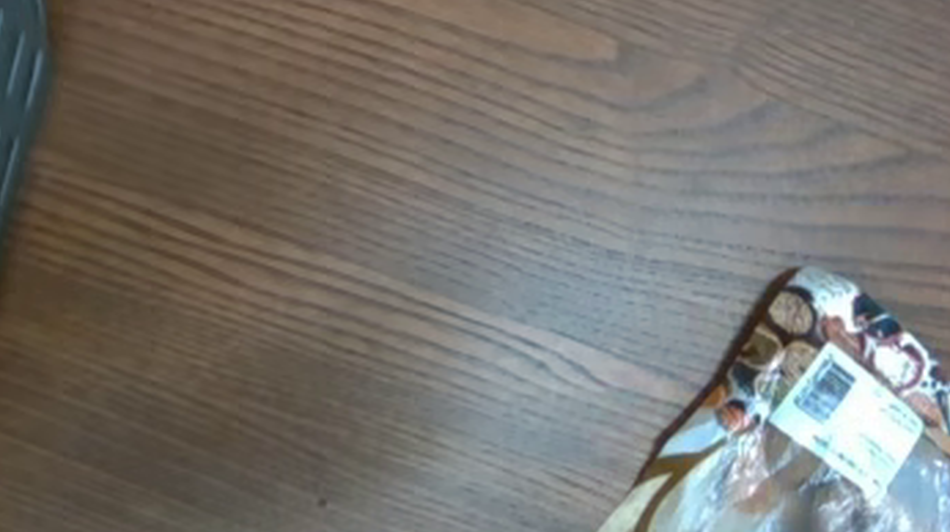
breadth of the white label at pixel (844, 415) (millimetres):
49
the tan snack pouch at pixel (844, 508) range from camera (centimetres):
34
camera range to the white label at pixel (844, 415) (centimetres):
35
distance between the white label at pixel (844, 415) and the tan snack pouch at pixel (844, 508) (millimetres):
36
